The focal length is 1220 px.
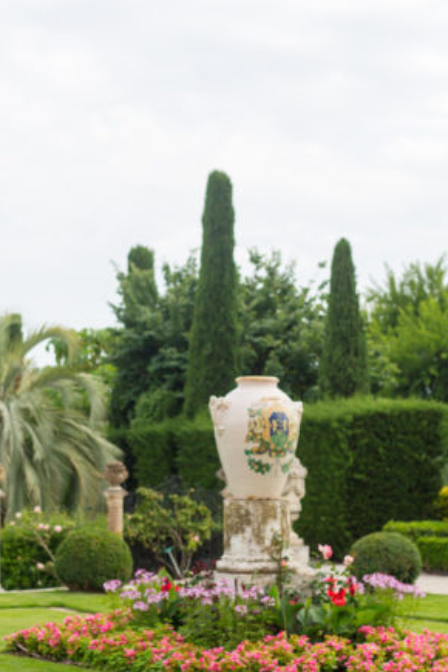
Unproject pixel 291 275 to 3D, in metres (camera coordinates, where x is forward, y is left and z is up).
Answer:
(30.01, -1.64, 1.47)

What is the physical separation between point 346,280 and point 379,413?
5.46 metres

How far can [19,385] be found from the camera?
21802mm

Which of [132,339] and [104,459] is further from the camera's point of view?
[132,339]

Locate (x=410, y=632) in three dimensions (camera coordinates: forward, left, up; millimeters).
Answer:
(8766, -1352, -2155)

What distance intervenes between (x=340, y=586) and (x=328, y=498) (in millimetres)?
11657

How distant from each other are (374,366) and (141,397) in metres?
5.54

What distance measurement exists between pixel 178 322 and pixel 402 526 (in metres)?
10.0

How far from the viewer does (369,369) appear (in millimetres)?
27618

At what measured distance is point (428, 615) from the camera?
12368 millimetres

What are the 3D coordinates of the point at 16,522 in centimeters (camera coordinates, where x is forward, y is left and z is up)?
(1966, 334, -301)

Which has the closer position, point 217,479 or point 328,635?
point 328,635

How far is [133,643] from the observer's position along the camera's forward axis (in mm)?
8827

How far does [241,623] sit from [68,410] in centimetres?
1389

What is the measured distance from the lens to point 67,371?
72.7 ft

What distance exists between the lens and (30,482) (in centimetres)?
2090

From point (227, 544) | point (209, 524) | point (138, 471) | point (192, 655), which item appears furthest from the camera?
point (138, 471)

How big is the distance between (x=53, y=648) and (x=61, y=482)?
12.4 m

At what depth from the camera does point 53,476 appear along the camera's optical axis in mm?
21571

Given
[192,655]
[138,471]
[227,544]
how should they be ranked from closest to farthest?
[192,655]
[227,544]
[138,471]

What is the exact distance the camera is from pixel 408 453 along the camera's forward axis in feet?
69.8

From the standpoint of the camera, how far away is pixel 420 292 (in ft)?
130

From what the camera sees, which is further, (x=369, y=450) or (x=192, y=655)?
(x=369, y=450)
